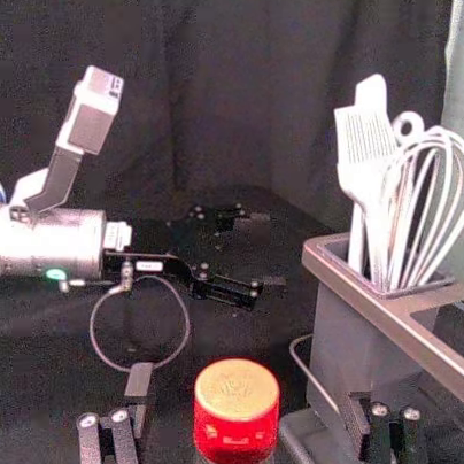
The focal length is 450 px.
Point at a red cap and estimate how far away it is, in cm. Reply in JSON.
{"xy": [236, 391], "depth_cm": 15.1}
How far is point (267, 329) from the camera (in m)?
0.458
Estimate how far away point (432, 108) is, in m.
0.794
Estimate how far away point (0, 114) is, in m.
0.699
